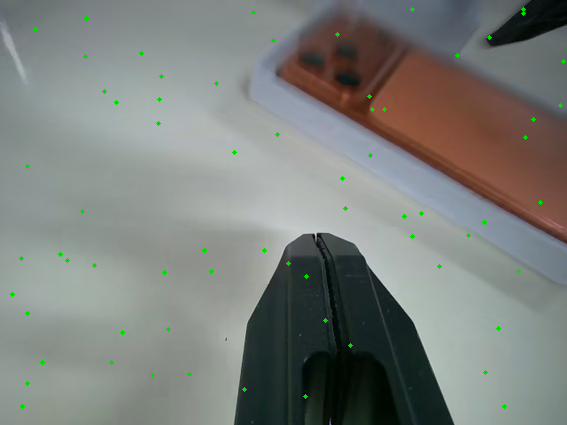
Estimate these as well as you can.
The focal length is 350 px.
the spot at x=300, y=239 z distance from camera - 3 inches
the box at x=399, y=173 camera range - 7 inches
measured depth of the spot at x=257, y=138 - 7 inches
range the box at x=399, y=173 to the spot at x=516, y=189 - 2 inches
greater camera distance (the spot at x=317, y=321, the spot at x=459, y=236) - the spot at x=459, y=236
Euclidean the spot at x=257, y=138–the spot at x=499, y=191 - 5 inches
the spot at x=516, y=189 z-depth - 6 inches
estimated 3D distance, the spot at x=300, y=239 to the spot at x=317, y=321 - 1 inch
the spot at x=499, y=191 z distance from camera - 6 inches
